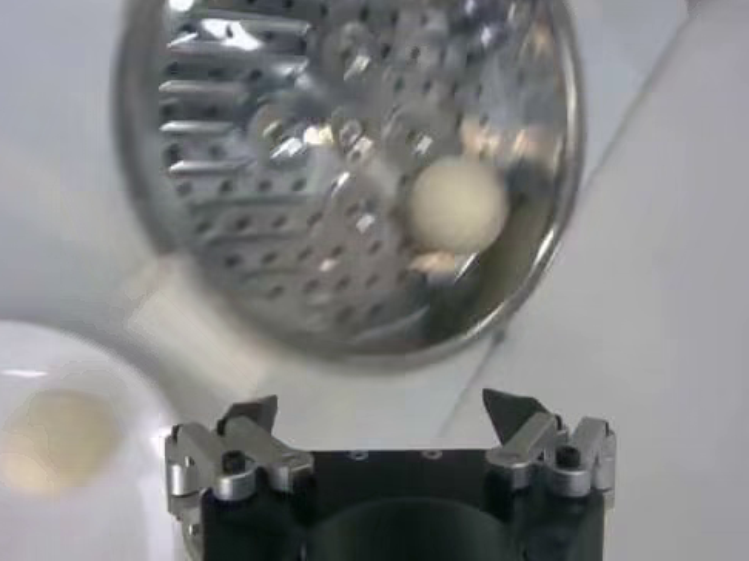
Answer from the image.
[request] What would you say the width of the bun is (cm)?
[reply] 7 centimetres.
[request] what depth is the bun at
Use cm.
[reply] 36 centimetres.
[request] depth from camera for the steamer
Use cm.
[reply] 34 centimetres.
